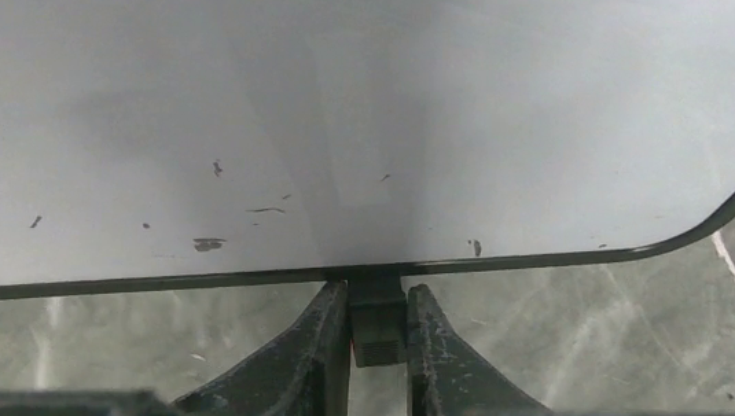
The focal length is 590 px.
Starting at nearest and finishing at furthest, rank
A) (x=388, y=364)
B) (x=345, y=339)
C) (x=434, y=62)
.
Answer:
(x=434, y=62)
(x=345, y=339)
(x=388, y=364)

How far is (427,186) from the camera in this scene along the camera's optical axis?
4.51 inches

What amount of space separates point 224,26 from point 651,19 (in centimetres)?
5.9

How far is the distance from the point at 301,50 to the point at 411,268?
2.85 inches

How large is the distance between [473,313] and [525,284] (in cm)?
1.7

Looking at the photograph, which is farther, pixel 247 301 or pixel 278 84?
pixel 247 301

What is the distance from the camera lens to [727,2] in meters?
0.079

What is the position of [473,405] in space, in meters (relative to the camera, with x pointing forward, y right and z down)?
(0.075, 0.014, 0.026)

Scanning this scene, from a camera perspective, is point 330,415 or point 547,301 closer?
point 330,415

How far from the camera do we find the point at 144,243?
0.423ft

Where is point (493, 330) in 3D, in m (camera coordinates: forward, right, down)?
(0.167, 0.037, 0.035)

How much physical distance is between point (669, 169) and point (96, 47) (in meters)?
0.101

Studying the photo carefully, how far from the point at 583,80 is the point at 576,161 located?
0.072 ft

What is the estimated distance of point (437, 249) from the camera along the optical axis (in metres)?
0.136

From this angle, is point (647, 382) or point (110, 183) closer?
point (110, 183)

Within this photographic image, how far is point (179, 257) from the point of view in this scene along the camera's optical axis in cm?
13.5

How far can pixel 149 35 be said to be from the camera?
8.2 cm

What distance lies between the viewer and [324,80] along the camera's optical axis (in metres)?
0.090

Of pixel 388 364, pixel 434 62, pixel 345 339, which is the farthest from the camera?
pixel 388 364

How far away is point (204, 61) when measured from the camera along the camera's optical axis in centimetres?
8.6

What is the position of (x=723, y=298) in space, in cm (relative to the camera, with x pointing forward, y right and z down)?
(17.2, 10.8, 2.8)

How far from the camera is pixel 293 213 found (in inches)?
4.77

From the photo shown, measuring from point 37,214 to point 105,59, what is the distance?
0.157 ft
